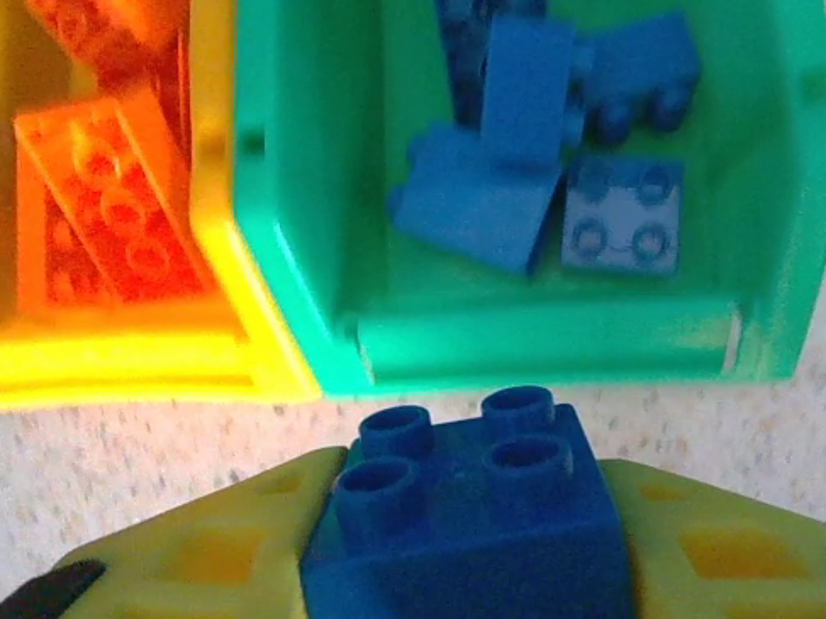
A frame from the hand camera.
For a grab at the centre of this view, which way should the robot correct to get the blue brick at (x=621, y=226), right or left?
Answer:
Right
A vertical partition drawn in the image halfway between the blue lego at (x=467, y=531) and the blue brick at (x=621, y=226) splits the picture in two. Which part holds the blue brick at (x=621, y=226): right or left?
Answer:
Right
Suppose scene points in front of the lens get negative z values. Which object's z is the minimum of the two, the blue lego at (x=467, y=531) or the blue brick at (x=621, y=226)?
Answer:
The blue brick
Suppose a person claims the blue brick at (x=621, y=226) is farther from the lens than the blue lego at (x=467, y=531). Is that person wrong or right?
Answer:
Right
